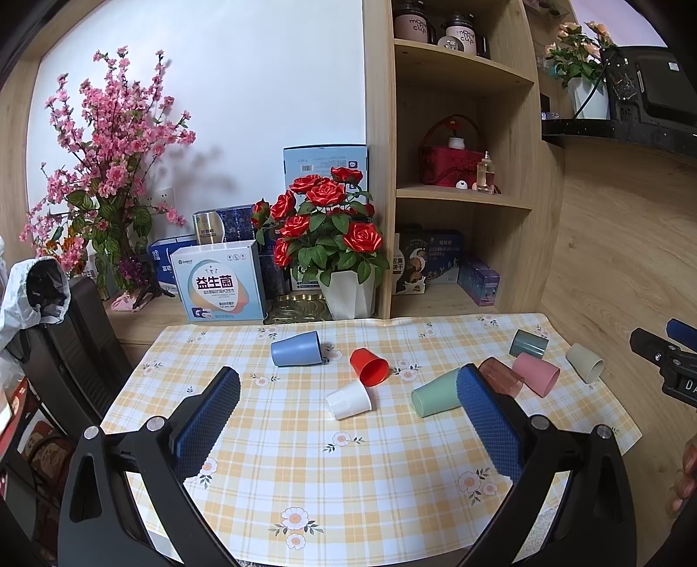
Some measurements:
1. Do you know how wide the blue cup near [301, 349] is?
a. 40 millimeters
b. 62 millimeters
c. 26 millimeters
b
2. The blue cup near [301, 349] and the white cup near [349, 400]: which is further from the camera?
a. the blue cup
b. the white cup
a
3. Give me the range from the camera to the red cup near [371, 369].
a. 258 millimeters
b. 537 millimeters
b
